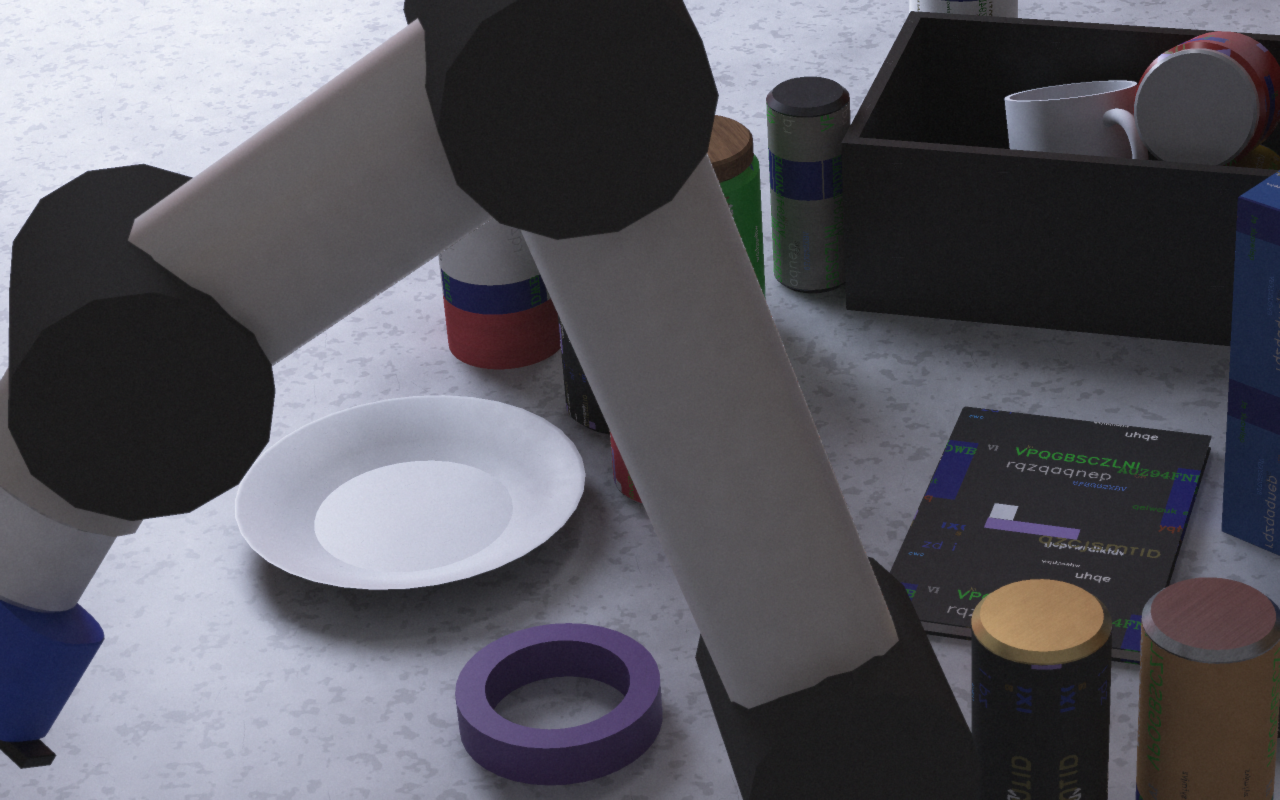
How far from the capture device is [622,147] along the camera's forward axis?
1066mm

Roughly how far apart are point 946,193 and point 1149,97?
0.452ft

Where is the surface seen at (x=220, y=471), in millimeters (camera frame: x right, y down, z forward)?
(-166, 28, 1153)

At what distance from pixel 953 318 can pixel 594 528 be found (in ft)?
1.025

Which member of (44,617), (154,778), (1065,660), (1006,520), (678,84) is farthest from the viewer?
(1006,520)

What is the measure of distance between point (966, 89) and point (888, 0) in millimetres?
318

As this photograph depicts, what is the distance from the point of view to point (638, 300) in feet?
3.676

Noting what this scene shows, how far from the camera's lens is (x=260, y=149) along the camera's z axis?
111.9 centimetres

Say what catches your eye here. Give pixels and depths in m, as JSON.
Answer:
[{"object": "jar", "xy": [1208, 100], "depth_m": 1.791}]

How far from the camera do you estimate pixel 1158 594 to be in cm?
138.6

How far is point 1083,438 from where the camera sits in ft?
5.623

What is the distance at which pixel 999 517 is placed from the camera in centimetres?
165.0

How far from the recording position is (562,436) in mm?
1726

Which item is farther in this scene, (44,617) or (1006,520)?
(1006,520)

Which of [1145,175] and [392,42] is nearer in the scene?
[392,42]

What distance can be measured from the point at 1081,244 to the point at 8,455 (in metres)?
0.840

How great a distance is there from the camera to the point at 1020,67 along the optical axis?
196.4 centimetres

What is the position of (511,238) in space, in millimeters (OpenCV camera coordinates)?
(-79, -99, 1794)
